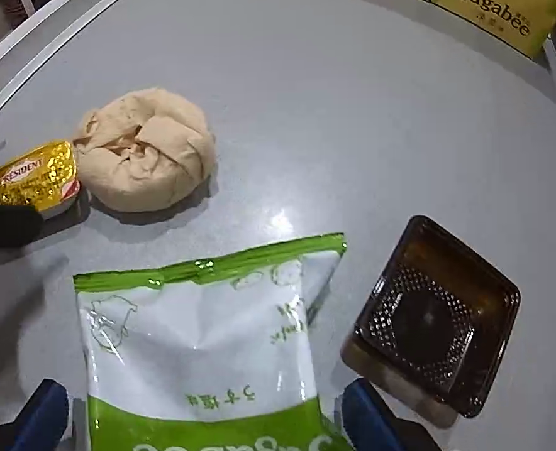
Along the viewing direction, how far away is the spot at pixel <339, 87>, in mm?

197 millimetres, roughly.

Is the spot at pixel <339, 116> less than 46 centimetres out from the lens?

Yes.

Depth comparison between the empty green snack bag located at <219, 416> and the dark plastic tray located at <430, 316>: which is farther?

The dark plastic tray, it's more distant.

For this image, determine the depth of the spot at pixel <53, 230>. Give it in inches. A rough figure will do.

Roughly 6 inches from the viewpoint.

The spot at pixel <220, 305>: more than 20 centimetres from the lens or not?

No.

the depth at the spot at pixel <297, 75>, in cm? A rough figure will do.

Depth: 20 centimetres.

